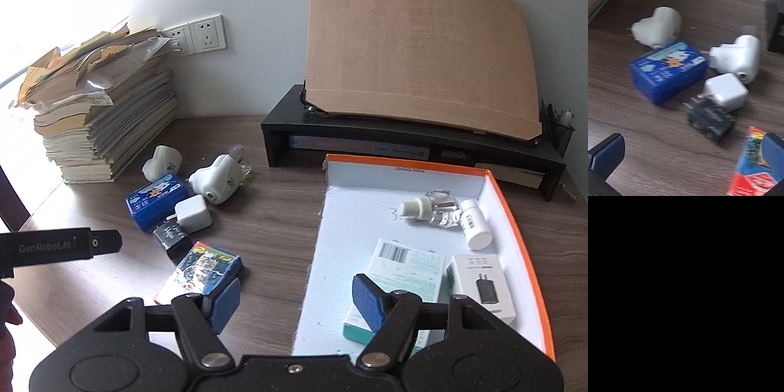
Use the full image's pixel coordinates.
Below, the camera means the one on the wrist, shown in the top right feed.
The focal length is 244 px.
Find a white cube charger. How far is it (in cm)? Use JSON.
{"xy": [726, 91], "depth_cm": 28.6}
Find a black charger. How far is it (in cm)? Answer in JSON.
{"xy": [711, 120], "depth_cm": 26.1}
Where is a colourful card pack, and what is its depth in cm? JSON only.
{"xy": [755, 167], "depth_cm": 22.9}
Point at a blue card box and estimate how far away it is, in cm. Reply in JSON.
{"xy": [667, 74], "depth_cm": 28.9}
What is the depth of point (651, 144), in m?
0.258
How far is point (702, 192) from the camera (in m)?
0.224
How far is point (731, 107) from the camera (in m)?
0.292
